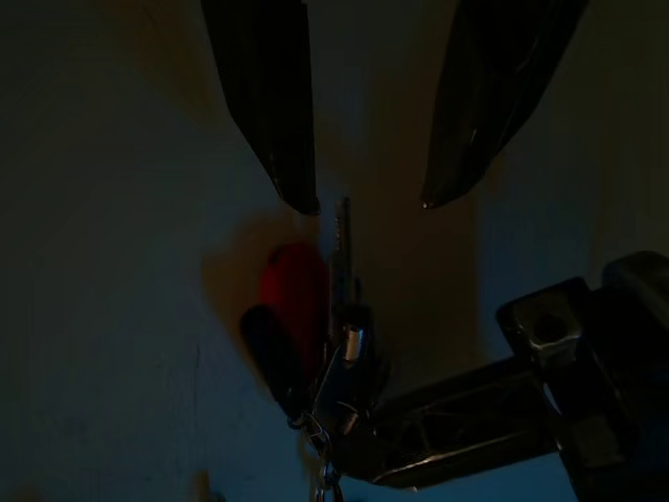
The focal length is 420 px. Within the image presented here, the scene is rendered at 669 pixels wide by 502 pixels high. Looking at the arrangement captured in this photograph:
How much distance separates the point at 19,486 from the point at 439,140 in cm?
15.1

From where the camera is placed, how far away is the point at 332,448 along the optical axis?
0.127 meters

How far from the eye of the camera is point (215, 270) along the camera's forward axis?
14.3 centimetres

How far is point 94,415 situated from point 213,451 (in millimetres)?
41

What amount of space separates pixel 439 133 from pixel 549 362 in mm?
69

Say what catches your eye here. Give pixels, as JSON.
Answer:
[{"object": "red tag", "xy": [294, 294]}]

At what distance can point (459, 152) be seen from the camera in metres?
0.085

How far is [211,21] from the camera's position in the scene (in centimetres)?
6.8

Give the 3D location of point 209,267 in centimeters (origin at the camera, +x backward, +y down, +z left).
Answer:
(-14.2, 0.3, 4.3)

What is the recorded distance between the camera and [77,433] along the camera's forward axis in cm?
12.6

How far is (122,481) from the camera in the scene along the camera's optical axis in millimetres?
132

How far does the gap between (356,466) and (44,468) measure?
93 mm

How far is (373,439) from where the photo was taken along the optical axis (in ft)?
0.400

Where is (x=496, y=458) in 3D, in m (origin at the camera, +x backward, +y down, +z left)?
(-0.112, 0.055, -0.044)

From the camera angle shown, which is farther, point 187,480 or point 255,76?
point 187,480

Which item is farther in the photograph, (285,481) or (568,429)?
(285,481)

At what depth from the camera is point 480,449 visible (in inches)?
4.44

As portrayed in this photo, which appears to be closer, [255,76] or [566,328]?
[255,76]
